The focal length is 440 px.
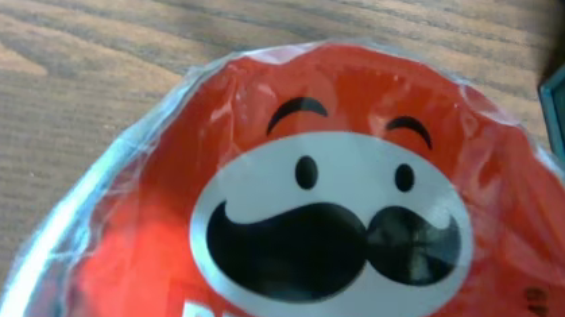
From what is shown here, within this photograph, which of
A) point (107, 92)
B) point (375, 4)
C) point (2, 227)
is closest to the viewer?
point (2, 227)

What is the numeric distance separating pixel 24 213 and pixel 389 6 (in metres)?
0.163

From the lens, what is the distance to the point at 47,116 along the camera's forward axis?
0.525ft

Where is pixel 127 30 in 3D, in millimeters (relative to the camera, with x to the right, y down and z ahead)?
(-63, -52, 177)

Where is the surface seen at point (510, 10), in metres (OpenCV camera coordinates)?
(0.103, -0.067, 0.192)

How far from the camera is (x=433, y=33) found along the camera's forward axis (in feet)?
0.606

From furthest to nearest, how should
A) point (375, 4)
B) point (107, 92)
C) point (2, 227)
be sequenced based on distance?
point (375, 4) > point (107, 92) > point (2, 227)

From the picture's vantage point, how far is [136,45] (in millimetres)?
174

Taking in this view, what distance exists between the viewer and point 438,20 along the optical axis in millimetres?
188

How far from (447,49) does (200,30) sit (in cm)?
10.3

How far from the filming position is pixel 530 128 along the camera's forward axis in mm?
169

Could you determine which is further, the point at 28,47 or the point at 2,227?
the point at 28,47

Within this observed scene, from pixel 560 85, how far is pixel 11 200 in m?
0.203

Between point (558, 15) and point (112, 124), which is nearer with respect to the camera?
point (112, 124)

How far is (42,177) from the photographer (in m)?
0.151

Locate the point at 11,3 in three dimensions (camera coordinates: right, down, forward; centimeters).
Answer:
(-11.1, -6.4, 17.9)

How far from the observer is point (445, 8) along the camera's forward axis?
19.1 centimetres

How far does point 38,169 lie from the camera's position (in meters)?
0.152

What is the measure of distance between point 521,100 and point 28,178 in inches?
7.36

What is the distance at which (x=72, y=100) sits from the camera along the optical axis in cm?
16.3

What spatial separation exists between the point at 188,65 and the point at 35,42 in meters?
0.061

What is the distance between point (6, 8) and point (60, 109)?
0.055 metres
